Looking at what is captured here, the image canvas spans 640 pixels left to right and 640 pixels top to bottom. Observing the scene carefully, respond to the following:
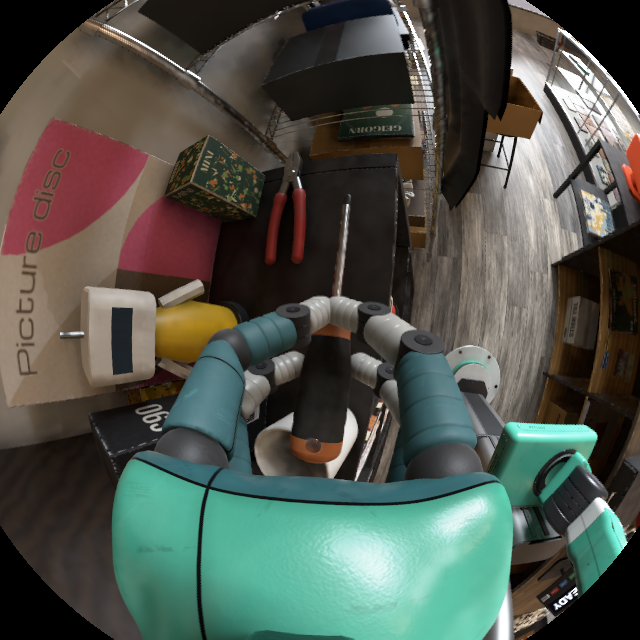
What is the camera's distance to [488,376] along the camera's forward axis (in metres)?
1.126

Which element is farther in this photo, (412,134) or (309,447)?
(412,134)

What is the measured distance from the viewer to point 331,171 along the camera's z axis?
0.263 meters

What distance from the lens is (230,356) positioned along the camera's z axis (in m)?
0.070

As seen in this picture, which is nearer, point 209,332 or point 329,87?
point 209,332

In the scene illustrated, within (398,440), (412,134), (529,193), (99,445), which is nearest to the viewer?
(398,440)

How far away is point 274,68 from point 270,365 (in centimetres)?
61.8

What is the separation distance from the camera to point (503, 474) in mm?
288

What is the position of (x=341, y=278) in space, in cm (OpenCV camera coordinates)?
(1.5, -2.8, 15.3)

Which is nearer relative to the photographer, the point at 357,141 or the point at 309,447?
the point at 309,447

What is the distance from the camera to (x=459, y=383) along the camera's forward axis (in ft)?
3.910

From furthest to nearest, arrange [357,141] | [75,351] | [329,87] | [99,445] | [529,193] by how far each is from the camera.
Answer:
[529,193] → [357,141] → [329,87] → [75,351] → [99,445]

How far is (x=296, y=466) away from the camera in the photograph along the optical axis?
21.6cm

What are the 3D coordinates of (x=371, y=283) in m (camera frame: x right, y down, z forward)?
(0.056, -0.040, 0.243)

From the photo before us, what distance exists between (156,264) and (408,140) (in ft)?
2.111

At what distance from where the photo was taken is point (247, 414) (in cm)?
10.3

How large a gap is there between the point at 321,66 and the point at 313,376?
52.2 cm

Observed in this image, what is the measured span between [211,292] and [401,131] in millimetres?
597

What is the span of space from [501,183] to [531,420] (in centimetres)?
178.9

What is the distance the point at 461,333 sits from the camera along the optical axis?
4.349 ft

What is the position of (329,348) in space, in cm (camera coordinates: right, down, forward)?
(0.5, 1.6, 13.0)

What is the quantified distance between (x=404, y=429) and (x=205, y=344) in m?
0.244

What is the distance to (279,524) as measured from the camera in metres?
0.022
